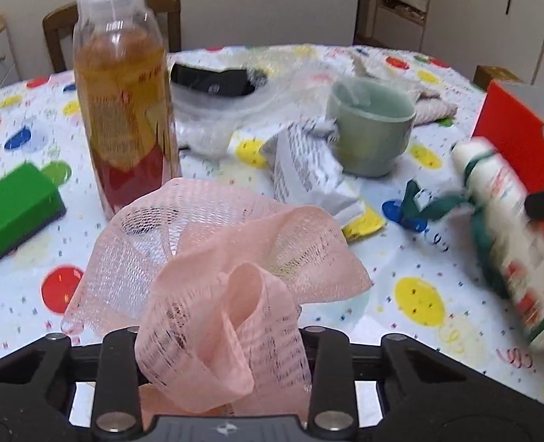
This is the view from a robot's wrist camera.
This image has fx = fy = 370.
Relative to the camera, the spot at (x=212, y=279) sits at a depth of 11 cm.
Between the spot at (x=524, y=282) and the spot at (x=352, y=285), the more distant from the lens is the spot at (x=524, y=282).
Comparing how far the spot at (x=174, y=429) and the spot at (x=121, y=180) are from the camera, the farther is the spot at (x=121, y=180).
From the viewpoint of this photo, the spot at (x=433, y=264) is 29 cm away.
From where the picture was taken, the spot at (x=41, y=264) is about 26 cm away.
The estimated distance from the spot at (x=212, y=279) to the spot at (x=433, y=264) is 24 cm.
